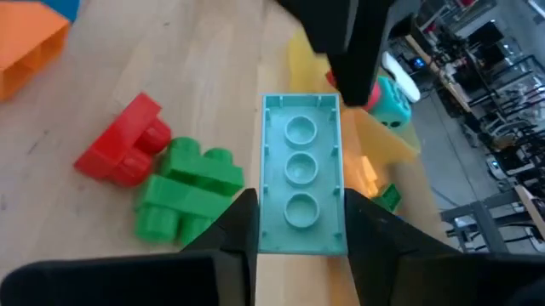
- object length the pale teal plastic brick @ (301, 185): 63 millimeters.
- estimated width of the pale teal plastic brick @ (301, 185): 31 millimeters.
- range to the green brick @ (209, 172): 213 millimeters.
